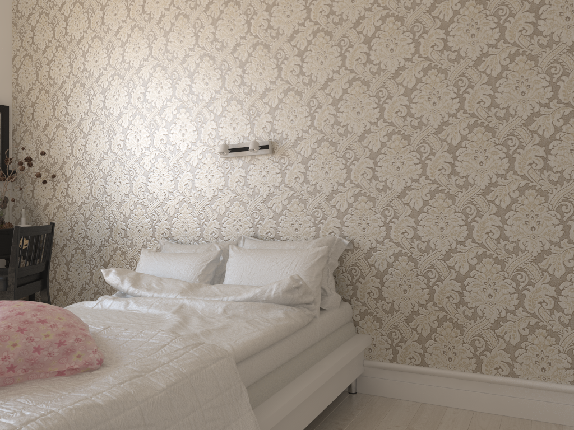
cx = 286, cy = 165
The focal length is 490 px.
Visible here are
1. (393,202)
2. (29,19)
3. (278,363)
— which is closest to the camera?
(278,363)

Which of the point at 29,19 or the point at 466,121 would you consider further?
the point at 29,19

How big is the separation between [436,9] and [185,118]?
1.54m

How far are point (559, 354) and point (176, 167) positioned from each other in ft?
7.11

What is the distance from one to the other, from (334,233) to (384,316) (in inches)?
17.9

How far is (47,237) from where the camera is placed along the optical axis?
3.00 metres

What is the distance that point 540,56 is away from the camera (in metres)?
2.09

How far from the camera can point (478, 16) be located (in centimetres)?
222

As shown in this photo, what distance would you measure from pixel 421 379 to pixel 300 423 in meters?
0.74

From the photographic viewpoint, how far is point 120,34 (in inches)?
129

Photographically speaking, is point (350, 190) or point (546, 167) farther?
point (350, 190)

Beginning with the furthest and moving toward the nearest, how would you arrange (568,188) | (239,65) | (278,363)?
(239,65) → (568,188) → (278,363)

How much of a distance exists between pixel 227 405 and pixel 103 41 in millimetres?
2736

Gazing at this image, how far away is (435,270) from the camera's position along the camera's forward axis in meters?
2.26

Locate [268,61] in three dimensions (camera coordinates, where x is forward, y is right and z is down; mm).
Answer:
(2727, -104, -574)

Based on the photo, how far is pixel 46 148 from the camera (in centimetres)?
358

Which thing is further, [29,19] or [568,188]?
[29,19]

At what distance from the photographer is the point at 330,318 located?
7.22ft

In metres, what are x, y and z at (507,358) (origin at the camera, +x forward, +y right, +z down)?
(2.10, 0.93, 0.82)

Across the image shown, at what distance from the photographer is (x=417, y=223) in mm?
2304

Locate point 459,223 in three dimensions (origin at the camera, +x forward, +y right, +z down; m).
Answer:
(2.22, 0.77, 0.26)

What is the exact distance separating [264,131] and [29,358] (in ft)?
5.55

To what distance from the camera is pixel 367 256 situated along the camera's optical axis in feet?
7.91
